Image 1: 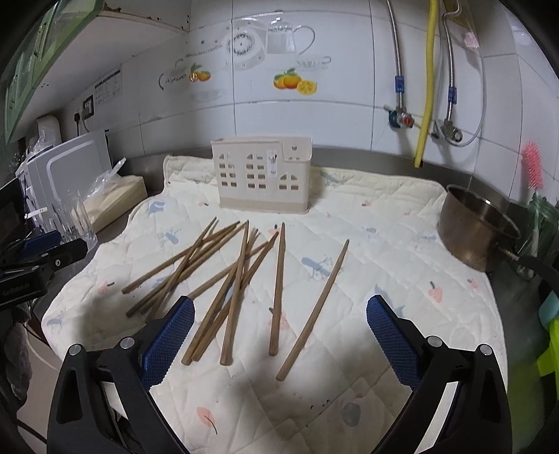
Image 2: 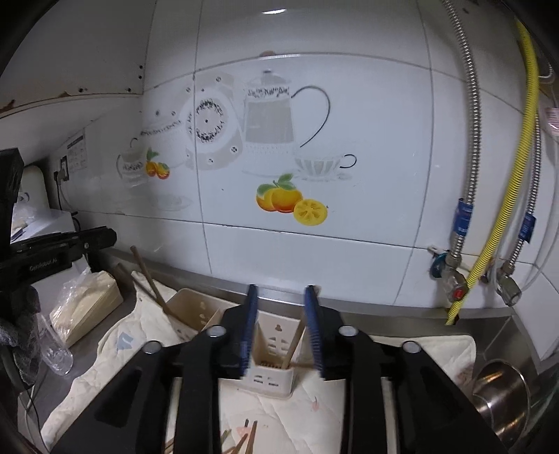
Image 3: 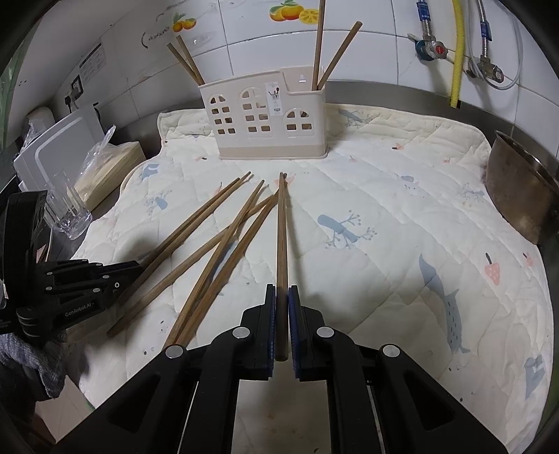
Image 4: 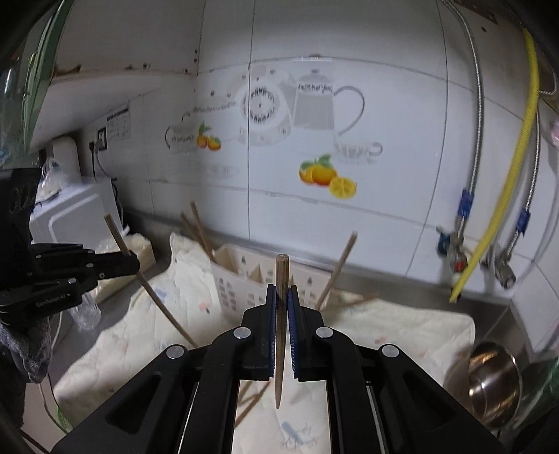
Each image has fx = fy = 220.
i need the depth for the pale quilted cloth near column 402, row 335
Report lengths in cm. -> 35.0 centimetres
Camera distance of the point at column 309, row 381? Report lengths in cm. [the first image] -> 15.9 centimetres
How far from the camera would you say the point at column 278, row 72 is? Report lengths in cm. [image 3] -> 22.3 centimetres
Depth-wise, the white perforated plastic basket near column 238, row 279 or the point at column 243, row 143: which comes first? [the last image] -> the white perforated plastic basket near column 238, row 279
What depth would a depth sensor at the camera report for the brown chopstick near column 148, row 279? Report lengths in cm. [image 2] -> 24.1 centimetres
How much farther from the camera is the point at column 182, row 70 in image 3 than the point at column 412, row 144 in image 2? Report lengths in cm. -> 14.1 centimetres
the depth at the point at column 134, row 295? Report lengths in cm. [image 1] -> 24.0 centimetres
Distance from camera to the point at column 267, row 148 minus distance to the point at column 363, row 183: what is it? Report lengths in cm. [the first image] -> -10.4 centimetres
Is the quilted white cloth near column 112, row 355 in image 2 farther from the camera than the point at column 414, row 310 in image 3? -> yes
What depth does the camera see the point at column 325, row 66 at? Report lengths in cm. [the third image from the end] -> 19.8 centimetres
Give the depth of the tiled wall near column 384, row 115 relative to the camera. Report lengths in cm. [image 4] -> 25.7 centimetres
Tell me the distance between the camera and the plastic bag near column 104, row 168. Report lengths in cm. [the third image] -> 38.7 centimetres
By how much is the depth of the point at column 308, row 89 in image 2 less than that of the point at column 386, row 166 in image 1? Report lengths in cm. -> 22.3 centimetres
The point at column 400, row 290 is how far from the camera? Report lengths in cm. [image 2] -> 29.8 centimetres
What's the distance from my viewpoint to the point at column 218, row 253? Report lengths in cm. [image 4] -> 35.8 centimetres
